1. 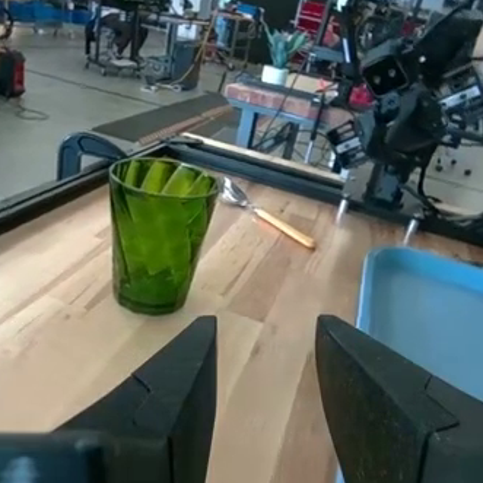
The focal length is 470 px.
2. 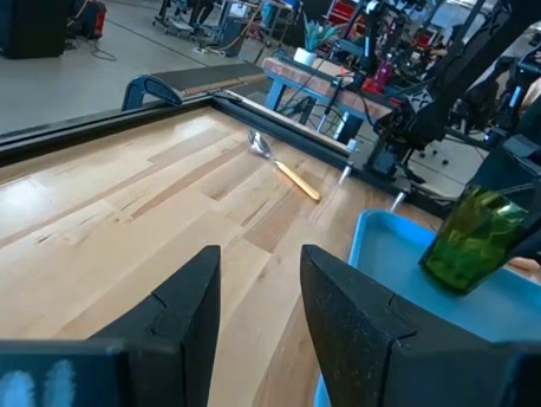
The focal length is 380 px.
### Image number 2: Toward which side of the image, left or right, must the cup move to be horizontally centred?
Left

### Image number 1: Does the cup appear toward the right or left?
Left

